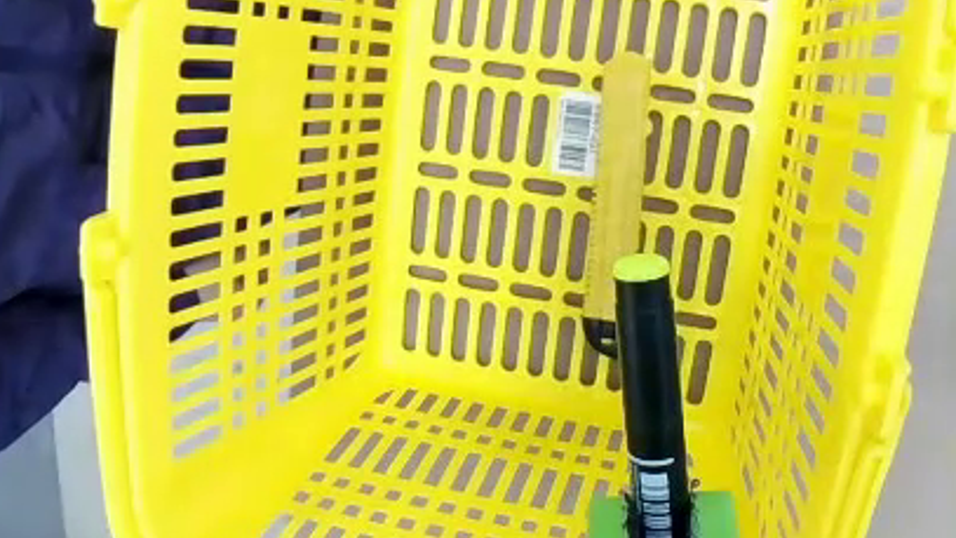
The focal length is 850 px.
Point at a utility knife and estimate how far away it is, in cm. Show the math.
Position in the image: (618, 179)
Edges: (606, 355), (625, 53)
Span in pixels = √((625 − 606)² + (355 − 53)²) = 303 px
Actual span ≈ 14.4 cm
Depth = focal length × actual span / span in pixels = 850 × 14.4 / 303 = 40.4 cm
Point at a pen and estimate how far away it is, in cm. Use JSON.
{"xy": [651, 449], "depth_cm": 13.0}
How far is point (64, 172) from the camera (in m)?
0.37
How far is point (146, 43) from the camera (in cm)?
24.0
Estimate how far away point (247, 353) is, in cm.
33.1
